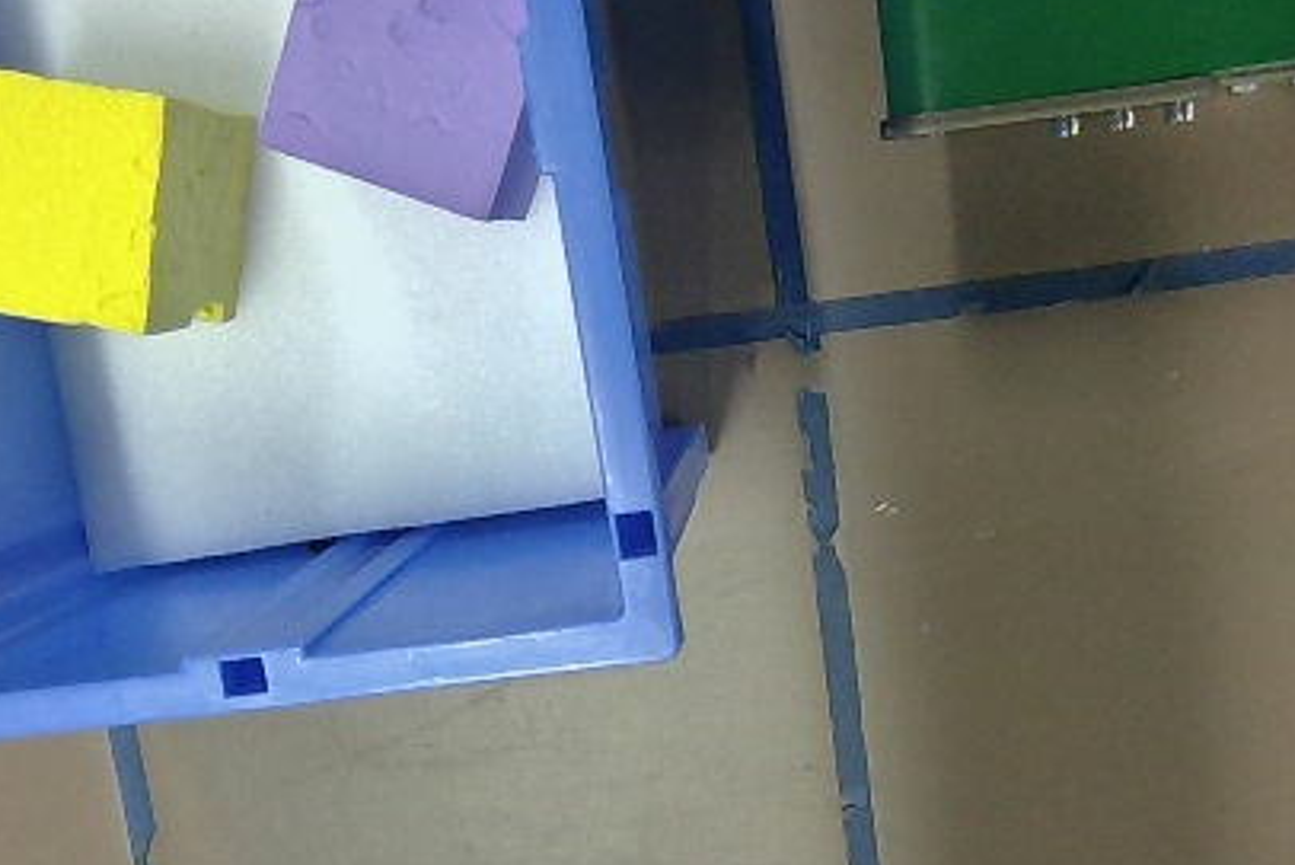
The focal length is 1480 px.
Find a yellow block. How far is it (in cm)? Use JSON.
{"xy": [81, 199], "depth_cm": 36.7}
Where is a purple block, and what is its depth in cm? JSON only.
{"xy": [406, 52], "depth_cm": 35.7}
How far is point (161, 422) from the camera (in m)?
0.44
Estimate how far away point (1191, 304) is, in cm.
43.8
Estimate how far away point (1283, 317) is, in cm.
43.7
